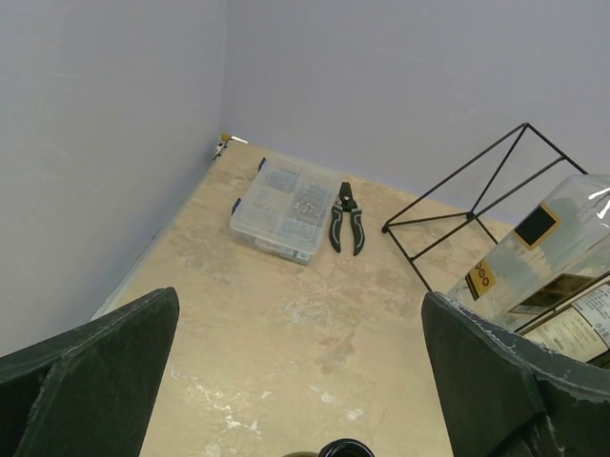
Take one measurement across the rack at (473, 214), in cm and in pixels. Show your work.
Real size ~ 32.9 cm
Edge pixels: (405, 258), (556, 147)
Apparent size = sqrt((556 - 405)**2 + (258 - 147)**2) = 187 px
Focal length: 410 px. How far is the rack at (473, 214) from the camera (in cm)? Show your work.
Depth = focal length * real size / apparent size = 410 * 32.9 / 187 = 72.1 cm
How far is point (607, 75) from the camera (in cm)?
61.4
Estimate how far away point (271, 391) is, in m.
0.483
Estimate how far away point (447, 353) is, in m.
0.120
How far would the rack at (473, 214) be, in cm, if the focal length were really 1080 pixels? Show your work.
Depth = focal length * real size / apparent size = 1080 * 32.9 / 187 = 190.0 cm
